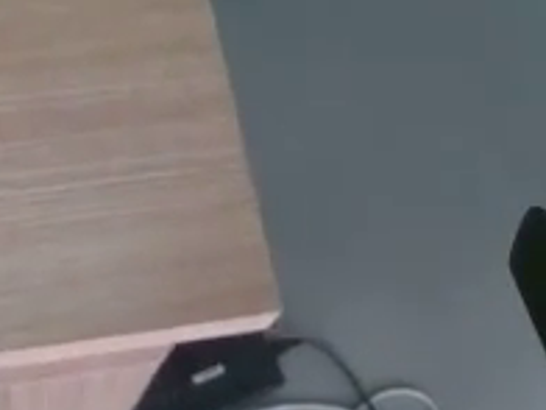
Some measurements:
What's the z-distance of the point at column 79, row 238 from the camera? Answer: The camera sees the point at column 79, row 238 at a depth of 42.7 centimeters.
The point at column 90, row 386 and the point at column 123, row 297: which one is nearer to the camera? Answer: Between the point at column 90, row 386 and the point at column 123, row 297, the lens is nearest to the point at column 123, row 297.
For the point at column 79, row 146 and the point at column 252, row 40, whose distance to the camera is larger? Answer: Given the point at column 79, row 146 and the point at column 252, row 40, the farther one from the lens is the point at column 252, row 40.
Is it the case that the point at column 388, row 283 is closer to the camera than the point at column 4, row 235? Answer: no
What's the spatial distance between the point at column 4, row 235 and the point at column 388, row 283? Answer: The distance separating the point at column 4, row 235 and the point at column 388, row 283 is roughly 93.4 centimeters.
